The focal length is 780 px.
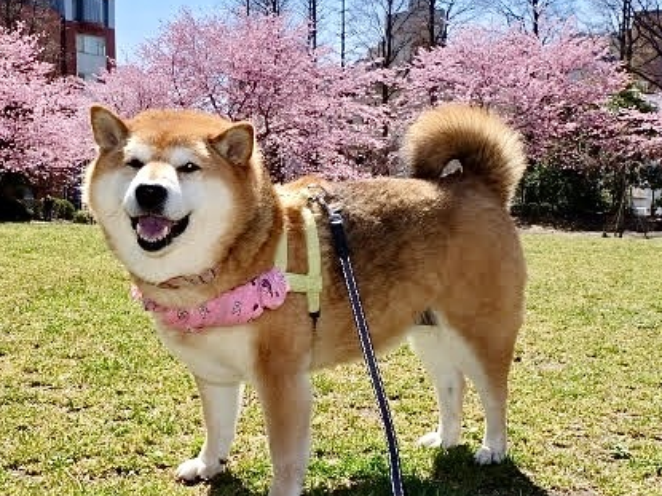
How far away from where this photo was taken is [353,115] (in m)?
30.0

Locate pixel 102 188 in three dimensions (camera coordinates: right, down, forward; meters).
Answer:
(-0.83, -0.21, 2.83)

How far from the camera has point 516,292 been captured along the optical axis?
3.74 metres

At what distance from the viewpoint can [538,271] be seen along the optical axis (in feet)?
40.0

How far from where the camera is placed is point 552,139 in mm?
33180

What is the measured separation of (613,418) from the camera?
4656mm

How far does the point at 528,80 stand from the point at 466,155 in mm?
29990

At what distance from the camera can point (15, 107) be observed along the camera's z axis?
27.5m

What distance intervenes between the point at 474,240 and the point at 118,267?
739 cm

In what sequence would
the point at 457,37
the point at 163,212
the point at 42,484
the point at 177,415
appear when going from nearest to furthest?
the point at 163,212, the point at 42,484, the point at 177,415, the point at 457,37

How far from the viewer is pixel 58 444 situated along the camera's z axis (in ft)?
12.4

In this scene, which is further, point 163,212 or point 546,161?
point 546,161

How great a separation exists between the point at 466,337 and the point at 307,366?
2.89 feet

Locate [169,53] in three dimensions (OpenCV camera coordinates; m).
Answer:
(-5.53, -6.62, 26.97)

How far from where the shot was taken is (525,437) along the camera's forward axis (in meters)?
4.24

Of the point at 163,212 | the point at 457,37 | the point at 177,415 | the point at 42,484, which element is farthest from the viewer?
the point at 457,37

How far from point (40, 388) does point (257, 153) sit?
2.50m

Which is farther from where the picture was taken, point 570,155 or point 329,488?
point 570,155

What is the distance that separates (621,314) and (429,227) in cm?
534

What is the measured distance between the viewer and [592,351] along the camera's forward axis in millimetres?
6389

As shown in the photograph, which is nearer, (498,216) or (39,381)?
(498,216)

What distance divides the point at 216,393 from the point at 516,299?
1.48 meters

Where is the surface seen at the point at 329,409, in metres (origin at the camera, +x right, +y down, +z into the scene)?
(-0.01, 0.99, 4.71)
